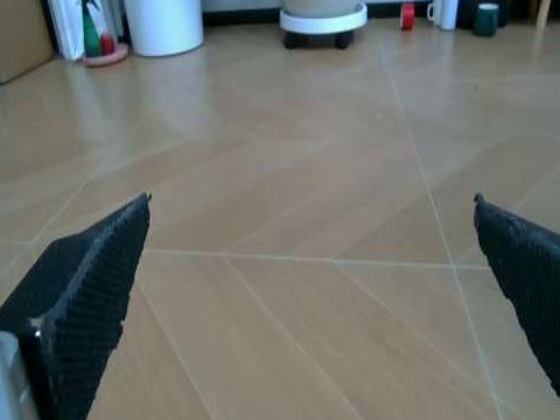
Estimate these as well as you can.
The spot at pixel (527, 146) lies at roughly 893 millimeters from the camera.
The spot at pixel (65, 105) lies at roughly 1314 millimeters from the camera.
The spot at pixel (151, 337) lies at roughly 550 millimeters from the camera.
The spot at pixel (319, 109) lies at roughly 1136 millimeters from the camera.
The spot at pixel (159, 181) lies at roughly 885 millimeters from the camera.
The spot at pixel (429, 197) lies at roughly 766 millimeters from the camera.
